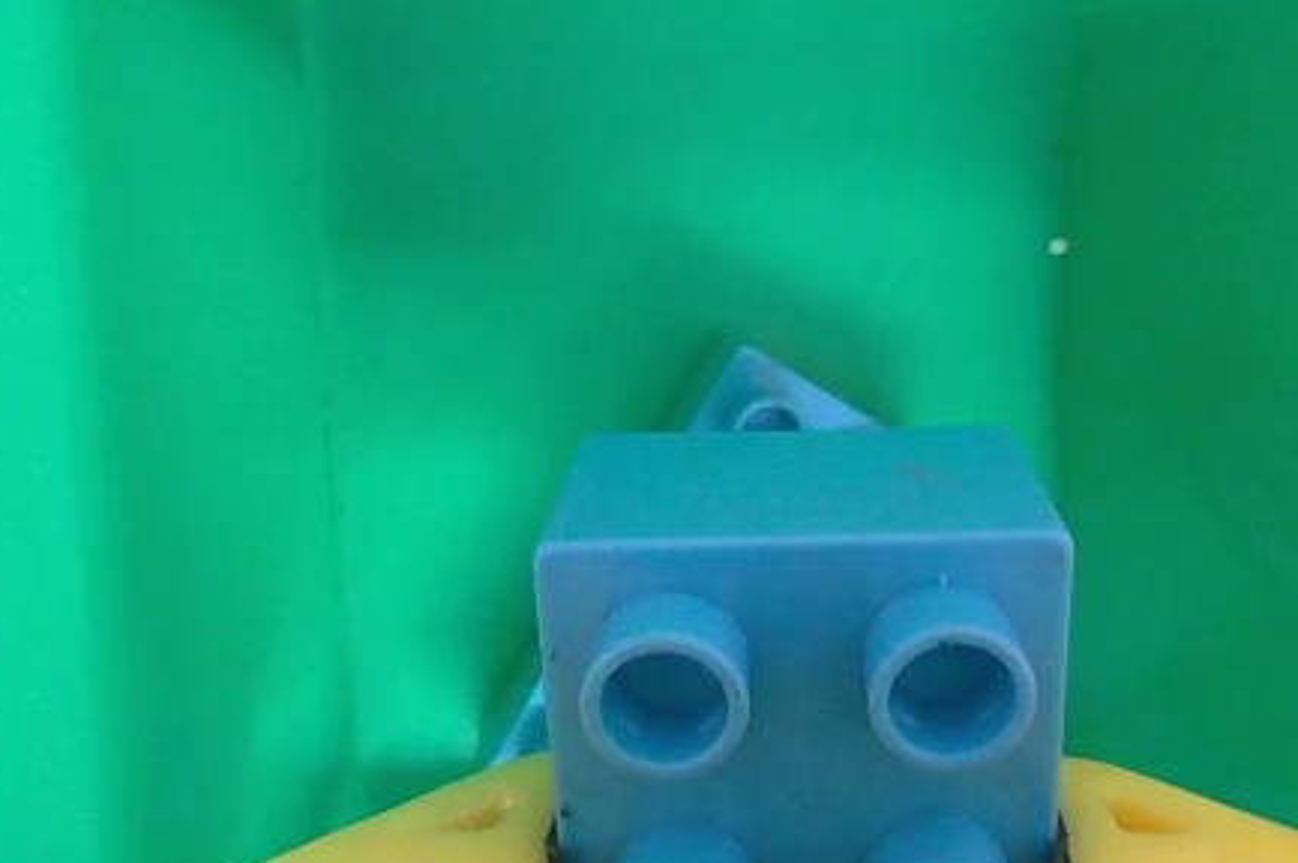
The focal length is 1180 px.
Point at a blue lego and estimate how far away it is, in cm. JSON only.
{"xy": [801, 630], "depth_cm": 6.8}
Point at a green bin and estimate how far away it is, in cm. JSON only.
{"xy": [415, 49], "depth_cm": 14.6}
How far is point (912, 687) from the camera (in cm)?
7.0
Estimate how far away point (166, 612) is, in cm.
9.0
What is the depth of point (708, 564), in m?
0.067
